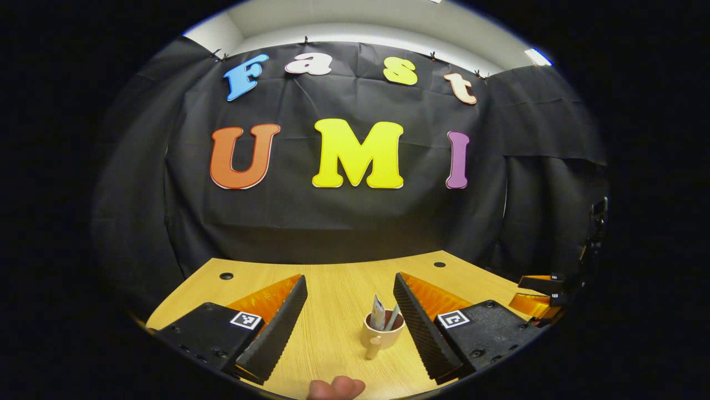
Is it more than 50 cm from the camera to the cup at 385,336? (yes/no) no
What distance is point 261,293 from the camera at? Approximately 10 cm.
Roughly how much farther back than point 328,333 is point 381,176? By about 39 cm.
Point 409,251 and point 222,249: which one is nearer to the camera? Point 222,249.
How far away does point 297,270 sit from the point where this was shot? Depth: 56 cm.
